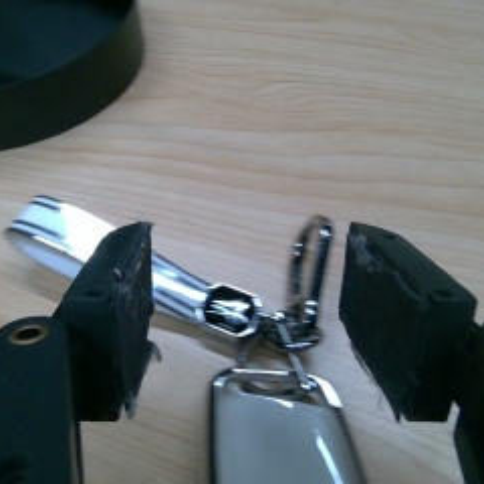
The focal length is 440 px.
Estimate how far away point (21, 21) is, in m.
0.264
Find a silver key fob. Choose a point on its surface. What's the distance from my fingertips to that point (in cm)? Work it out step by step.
Where the fingertips would meet: pixel (247, 267), depth: about 11.2 cm
Silver key fob: pixel (281, 436), depth: about 11.0 cm
Forward = object depth - fingertip depth = 11.0 - 11.2 = -0.2 cm
Right of the fingertips: about 0.8 cm
Down from the fingertips: about 4.2 cm
Distance = sqrt(forward^2 + right^2 + down^2) = sqrt((-0.2)^2 + 0.8^2 + 4.2^2) = 4.3 cm
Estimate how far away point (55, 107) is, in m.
0.192
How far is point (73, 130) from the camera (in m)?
0.203
